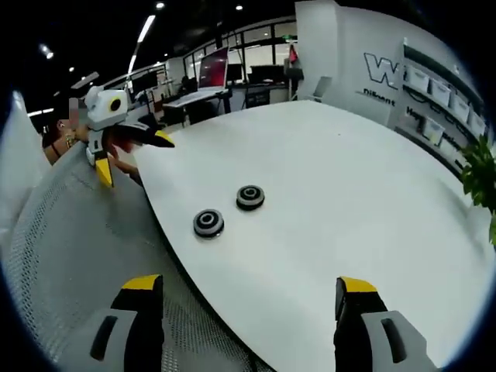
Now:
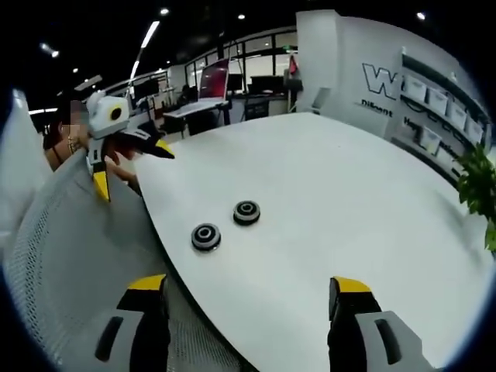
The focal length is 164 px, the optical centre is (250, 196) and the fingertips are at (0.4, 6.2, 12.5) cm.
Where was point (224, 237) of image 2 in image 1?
[228, 223]
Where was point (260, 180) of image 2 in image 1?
[263, 166]
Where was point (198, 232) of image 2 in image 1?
[200, 218]
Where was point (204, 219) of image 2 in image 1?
[206, 205]
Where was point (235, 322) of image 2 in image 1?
[240, 312]
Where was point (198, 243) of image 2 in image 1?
[201, 230]
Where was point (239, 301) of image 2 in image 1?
[243, 290]
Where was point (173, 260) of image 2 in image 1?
[175, 247]
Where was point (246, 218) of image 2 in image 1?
[250, 203]
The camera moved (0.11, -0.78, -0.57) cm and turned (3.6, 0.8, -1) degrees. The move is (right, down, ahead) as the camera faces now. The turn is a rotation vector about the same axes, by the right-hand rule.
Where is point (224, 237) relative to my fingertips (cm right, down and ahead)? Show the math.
Match in image 1: (228, 223)
Lens distortion: small
Without the rotation = (228, 223) rotated by (-3.6, -0.8, 1) degrees = (225, 233)
Parallax in y = 233 − 237 = -4 px, too small to triangulate
Depth ≈ 24.2 cm
Right of the camera ≈ -3.8 cm
Down from the camera ≈ 6.2 cm
Offset = (right, down, depth) − fingertips = (-3.8, 6.2, 24.2) − (0.4, 6.2, 12.5) = (-4.2, 0.0, 11.7) cm
Is that point where the fingertips would close? no
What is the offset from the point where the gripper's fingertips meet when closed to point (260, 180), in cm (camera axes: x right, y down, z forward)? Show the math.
Match in image 1: (263, 166)
Lens distortion: small
Without the rotation = (263, 166) rotated by (-3.6, -0.8, 1) degrees = (261, 177)
Parallax in y = 177 − 180 = -3 px, too small to triangulate
Depth ≈ 35.3 cm
Right of the camera ≈ 2.3 cm
Down from the camera ≈ -3.4 cm
Offset = (right, down, depth) − fingertips = (2.3, -3.4, 35.3) − (0.4, 6.2, 12.5) = (1.9, -9.6, 22.8) cm
Is that point where the fingertips would close? no
